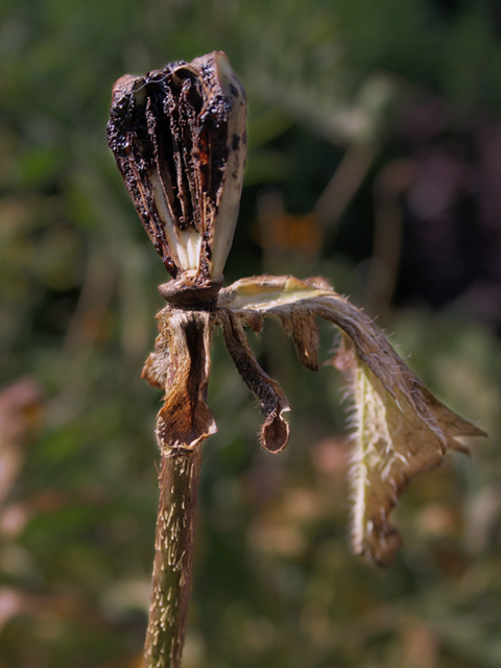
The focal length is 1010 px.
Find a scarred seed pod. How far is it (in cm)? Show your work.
Pixel: (183, 160)
Edges: (174, 64), (195, 285)
Size in the image = sqrt((195 - 174)**2 + (285 - 64)**2) = 222 px
Physical size ~ 2.7 cm
Distance from the camera = focal length * physical size / size in the image = 1010 * 2.7 / 222 = 12.3 cm
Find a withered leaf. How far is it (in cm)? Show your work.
Pixel: (376, 396)
Edges: (290, 277), (399, 546)
Size in the image = sqrt((399 - 290)**2 + (546 - 277)**2) = 290 px
Physical size ~ 4.0 cm
Distance from the camera = focal length * physical size / size in the image = 1010 * 4.0 / 290 = 13.9 cm
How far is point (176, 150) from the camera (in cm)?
12.2
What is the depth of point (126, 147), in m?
0.124
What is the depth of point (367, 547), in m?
0.144
